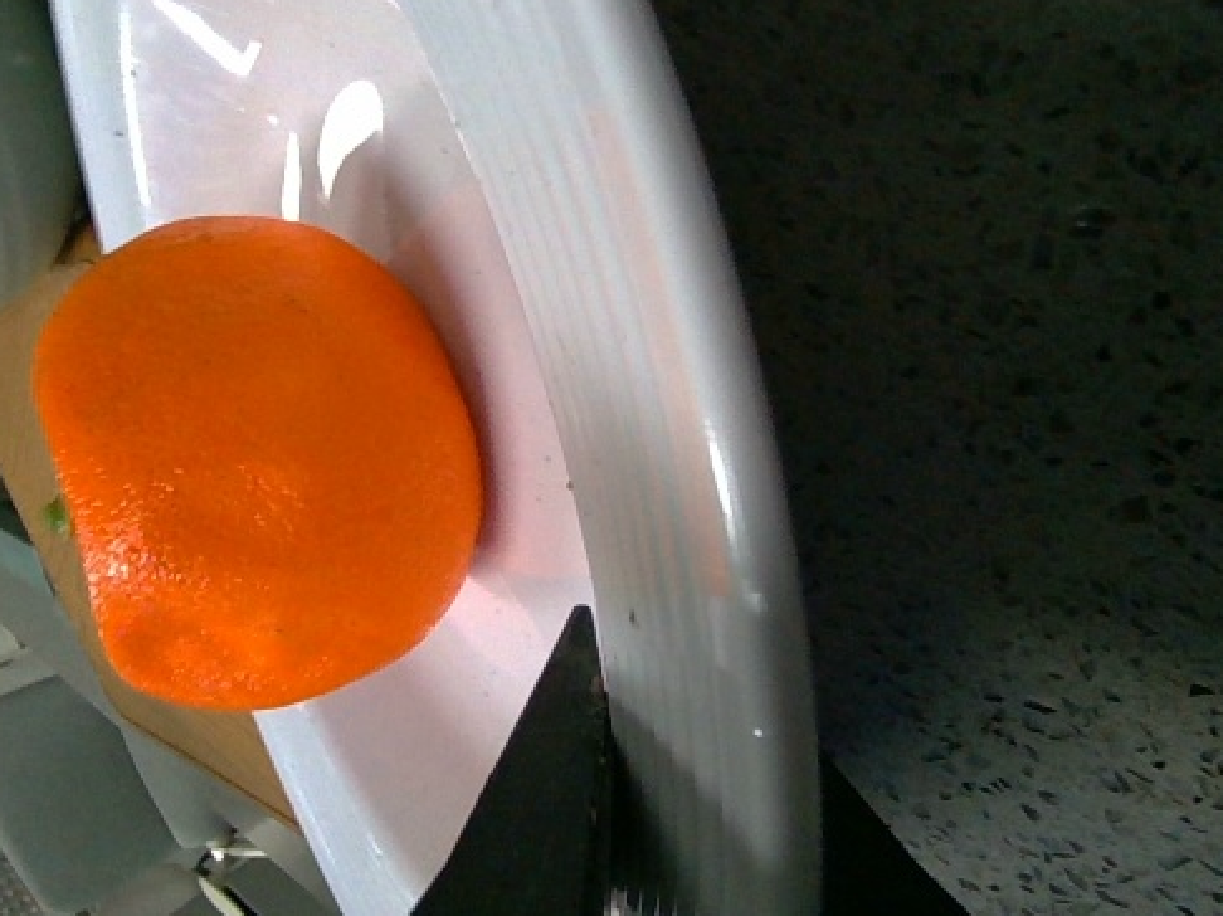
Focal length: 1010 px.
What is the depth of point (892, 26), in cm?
9.2
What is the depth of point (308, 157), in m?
0.163
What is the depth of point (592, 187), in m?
0.061
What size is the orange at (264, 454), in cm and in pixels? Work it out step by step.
Physical span ≈ 6.8 cm
Edge pixels: (202, 221), (328, 690)
Span in the image = √((328 - 202)² + (690 - 221)²) = 486 px
